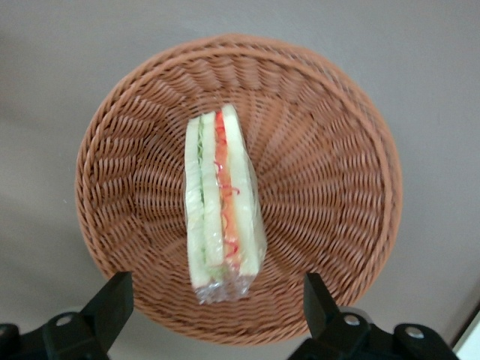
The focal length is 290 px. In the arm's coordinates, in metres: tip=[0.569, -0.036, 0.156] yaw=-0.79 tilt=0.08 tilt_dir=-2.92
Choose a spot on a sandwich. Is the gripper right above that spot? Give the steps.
Sandwich: at (223, 202)
Spot straight below the gripper: (225, 251)
Error right in the image ≈ -0.003 m
Error up in the image ≈ 0.027 m
Image right, in the arm's axes = (cos(yaw), sin(yaw)) = (cos(-0.79), sin(-0.79)) = (0.704, -0.710)
Image up, in the arm's axes = (-sin(yaw), cos(yaw)) = (0.710, 0.704)
Move = error right × image right + error up × image up = -0.003 × (0.704, -0.710) + 0.027 × (0.710, 0.704) = (0.017, 0.021) m
Target = tip + move = (0.569, -0.036) + (0.017, 0.021) = (0.586, -0.015) m
Length of the move = √(0.017² + 0.021²) = 0.027 m
Lined up (within 0.02 m)? 0.027 ≥ 0.02, so no
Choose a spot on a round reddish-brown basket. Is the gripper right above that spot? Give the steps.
Round reddish-brown basket: at (337, 188)
Spot straight below the gripper: (225, 251)
Error right in the image ≈ 0.104 m
Error up in the image ≈ 0.015 m
Image right, in the arm's axes = (cos(yaw), sin(yaw)) = (cos(-0.79), sin(-0.79)) = (0.704, -0.710)
Image up, in the arm's axes = (-sin(yaw), cos(yaw)) = (0.710, 0.704)
Move = error right × image right + error up × image up = 0.104 × (0.704, -0.710) + 0.015 × (0.710, 0.704) = (0.084, -0.063) m
Target = tip + move = (0.569, -0.036) + (0.084, -0.063) = (0.653, -0.099) m
Length of the move = √(0.084² + (-0.063)²) = 0.105 m
Lined up (within 0.02 m)? 0.105 ≥ 0.02, so no
